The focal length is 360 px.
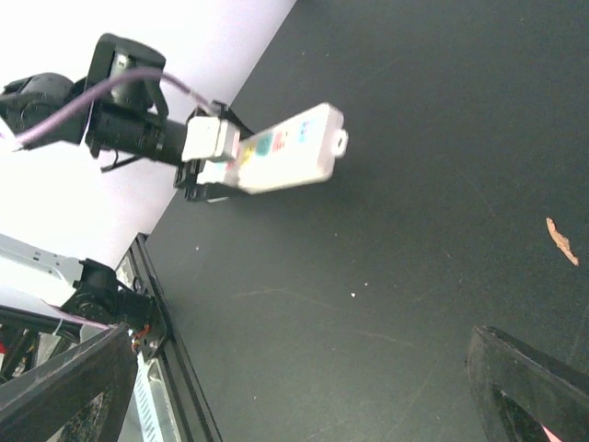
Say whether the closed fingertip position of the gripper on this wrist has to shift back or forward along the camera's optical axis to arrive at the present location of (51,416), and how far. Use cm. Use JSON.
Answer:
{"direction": "back", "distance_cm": 3.1}

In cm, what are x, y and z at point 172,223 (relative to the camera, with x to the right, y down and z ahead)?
(-25.4, 0.2, 77.4)

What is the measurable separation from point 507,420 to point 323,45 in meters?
0.655

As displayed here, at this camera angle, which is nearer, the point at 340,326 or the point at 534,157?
the point at 534,157

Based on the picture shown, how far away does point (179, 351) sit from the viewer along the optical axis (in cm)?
54.3

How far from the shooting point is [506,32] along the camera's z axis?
14.33 inches

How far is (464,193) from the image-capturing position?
1.059 ft

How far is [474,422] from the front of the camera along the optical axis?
0.245 meters

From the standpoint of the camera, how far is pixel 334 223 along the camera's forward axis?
424 mm

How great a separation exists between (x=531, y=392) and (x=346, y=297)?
0.300 metres

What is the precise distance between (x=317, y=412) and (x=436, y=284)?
0.163 metres

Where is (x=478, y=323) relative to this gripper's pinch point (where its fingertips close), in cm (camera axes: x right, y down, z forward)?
(13.9, 4.3, 17.4)

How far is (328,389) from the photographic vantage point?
1.106 feet

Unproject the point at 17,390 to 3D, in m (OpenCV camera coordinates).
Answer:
(-0.050, 0.031, 0.065)

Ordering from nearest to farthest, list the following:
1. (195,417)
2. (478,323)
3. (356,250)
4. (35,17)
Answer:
(478,323) → (356,250) → (195,417) → (35,17)

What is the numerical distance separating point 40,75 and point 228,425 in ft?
1.456

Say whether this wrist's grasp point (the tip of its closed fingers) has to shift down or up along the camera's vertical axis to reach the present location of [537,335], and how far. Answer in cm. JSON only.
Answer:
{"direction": "down", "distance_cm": 4.3}

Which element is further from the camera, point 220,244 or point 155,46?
point 155,46

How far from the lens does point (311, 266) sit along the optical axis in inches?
16.56

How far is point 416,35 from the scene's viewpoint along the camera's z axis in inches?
18.21

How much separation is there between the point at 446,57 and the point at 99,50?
0.379 meters

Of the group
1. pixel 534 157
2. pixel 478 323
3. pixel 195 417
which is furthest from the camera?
pixel 195 417

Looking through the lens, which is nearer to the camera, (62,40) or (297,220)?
(297,220)

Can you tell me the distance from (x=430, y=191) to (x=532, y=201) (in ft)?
0.294

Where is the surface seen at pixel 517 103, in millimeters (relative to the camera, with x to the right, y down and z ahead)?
(205, -107, 322)

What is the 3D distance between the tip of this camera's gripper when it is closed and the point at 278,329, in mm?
334

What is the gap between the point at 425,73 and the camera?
421mm
